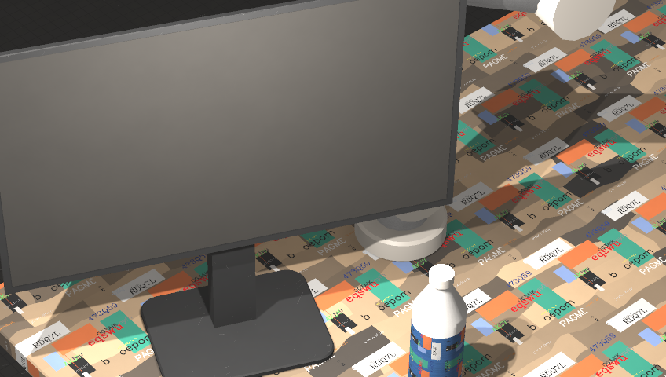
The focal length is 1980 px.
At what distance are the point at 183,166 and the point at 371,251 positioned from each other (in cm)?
40.4

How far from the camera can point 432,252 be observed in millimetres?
2631

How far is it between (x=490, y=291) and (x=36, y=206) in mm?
636

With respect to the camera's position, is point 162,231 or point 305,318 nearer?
point 162,231

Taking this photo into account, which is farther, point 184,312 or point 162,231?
point 184,312

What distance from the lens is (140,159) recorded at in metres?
2.284

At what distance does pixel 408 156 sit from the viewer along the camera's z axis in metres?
2.412

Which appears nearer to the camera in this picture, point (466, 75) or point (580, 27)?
point (580, 27)

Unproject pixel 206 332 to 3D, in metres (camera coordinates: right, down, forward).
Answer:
(-0.161, 0.183, 2.507)

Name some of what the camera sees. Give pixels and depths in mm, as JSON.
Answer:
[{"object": "monitor", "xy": [225, 159], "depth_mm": 2324}]

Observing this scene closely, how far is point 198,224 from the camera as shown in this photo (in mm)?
2377

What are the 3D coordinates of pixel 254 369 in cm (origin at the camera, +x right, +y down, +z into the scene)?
(-9.8, 22.5, 246.0)

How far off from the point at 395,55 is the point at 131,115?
1.034ft

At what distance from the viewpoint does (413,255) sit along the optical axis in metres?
2.616

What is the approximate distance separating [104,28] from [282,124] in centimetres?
186.9

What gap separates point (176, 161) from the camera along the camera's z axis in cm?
230.2

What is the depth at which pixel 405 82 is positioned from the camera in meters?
2.334

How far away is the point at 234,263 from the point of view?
96.51 inches
